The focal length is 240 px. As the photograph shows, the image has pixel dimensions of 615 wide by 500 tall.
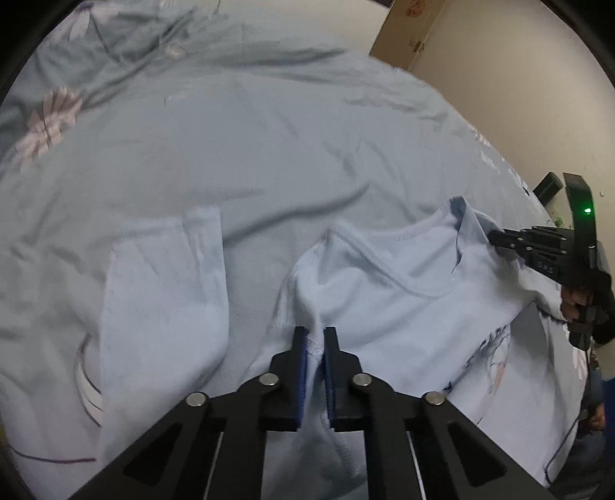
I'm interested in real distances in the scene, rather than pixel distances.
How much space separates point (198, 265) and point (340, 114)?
0.40m

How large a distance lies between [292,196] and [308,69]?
0.46 metres

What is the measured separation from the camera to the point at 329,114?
385mm

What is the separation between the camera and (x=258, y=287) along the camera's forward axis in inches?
7.28

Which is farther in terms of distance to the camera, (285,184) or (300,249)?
(285,184)

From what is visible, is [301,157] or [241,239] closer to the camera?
[241,239]

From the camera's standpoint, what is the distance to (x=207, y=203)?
0.23 metres

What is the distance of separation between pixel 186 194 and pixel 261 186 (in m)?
0.09

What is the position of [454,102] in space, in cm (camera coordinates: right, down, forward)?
(130.9, -150.1, 144.2)

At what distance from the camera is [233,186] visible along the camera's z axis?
0.25 metres

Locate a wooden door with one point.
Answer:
(407, 27)

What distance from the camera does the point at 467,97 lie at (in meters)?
1.38

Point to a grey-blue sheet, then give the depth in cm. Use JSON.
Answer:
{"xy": [268, 134], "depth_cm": 33.4}

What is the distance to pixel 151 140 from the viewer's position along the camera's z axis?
0.943ft

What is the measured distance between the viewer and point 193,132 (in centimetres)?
31.3

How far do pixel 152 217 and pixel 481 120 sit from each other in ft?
7.31

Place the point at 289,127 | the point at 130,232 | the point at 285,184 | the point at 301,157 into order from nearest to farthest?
the point at 130,232, the point at 285,184, the point at 301,157, the point at 289,127

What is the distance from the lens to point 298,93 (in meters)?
0.41

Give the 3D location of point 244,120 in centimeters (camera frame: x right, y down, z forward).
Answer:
(-11.4, -26.2, 34.7)

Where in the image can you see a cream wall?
(518, 96)

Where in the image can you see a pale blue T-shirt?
(391, 292)
